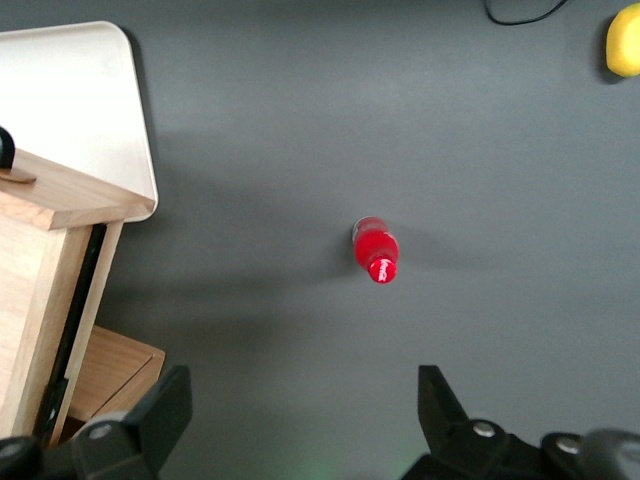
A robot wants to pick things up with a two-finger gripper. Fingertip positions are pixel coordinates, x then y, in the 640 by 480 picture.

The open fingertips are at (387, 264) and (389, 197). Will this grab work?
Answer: No

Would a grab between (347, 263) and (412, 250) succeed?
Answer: Yes

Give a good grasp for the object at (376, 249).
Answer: [[355, 266], [401, 248]]

